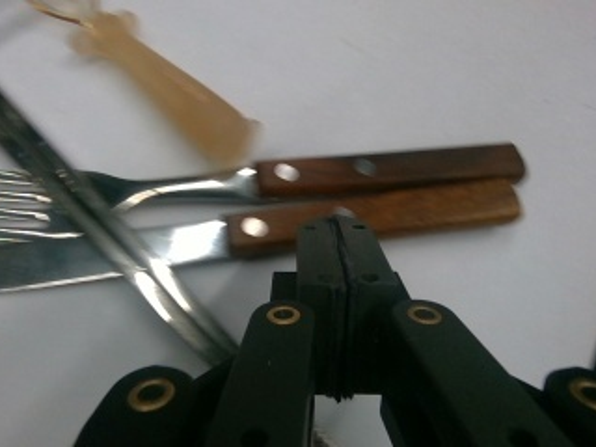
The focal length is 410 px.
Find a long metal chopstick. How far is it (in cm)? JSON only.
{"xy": [144, 269], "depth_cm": 11.9}
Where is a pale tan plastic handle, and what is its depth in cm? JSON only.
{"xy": [205, 116], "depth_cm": 13.1}
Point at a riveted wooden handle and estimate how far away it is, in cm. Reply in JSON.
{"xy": [293, 177], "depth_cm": 13.2}
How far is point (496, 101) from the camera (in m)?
0.17
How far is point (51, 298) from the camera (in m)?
0.12
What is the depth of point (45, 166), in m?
0.13
